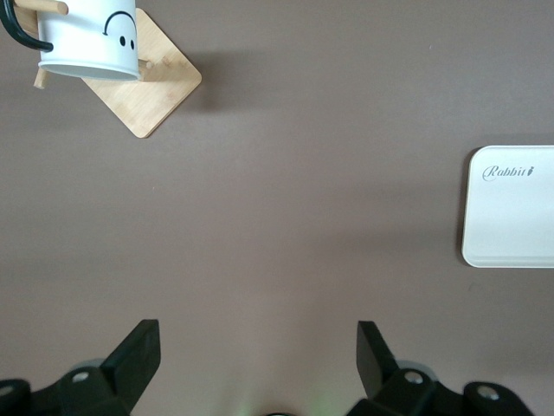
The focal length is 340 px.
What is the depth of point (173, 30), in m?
0.577
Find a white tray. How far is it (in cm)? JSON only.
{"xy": [508, 227], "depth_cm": 60.8}
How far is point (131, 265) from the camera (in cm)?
65.3
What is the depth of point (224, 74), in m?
0.586
